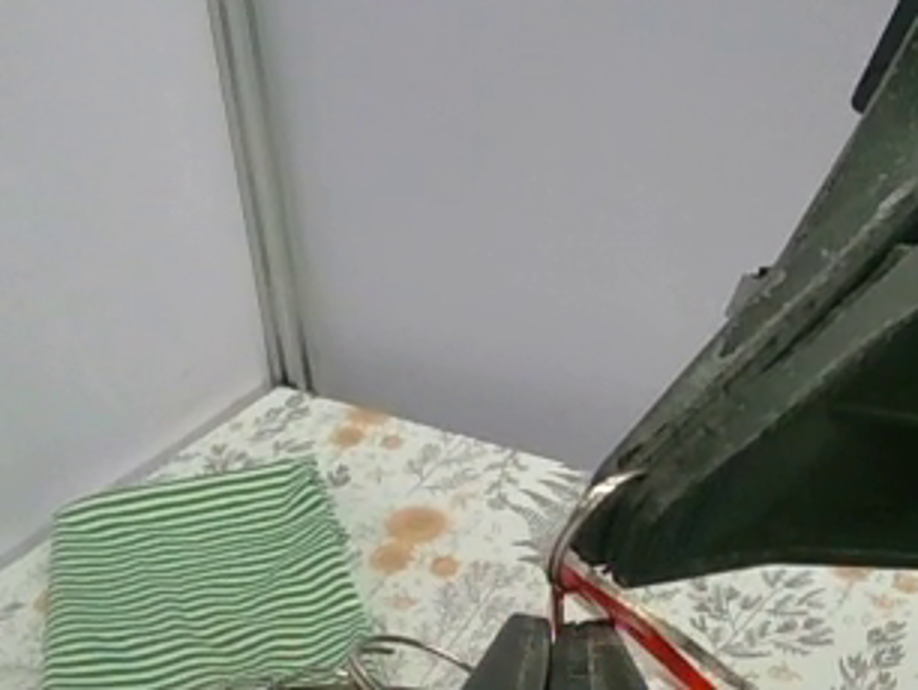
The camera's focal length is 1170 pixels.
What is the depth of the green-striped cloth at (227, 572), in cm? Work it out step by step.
Real size ≈ 20.7 cm
Edge pixels: (42, 664), (336, 519)
Apparent size = √((336 - 42)² + (664 - 519)²) = 328 px
Distance = focal length · real size / apparent size = 1170 · 20.7 / 328 = 73.8 cm
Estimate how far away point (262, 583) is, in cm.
75.4
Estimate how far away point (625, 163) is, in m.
0.80
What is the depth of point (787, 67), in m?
0.71
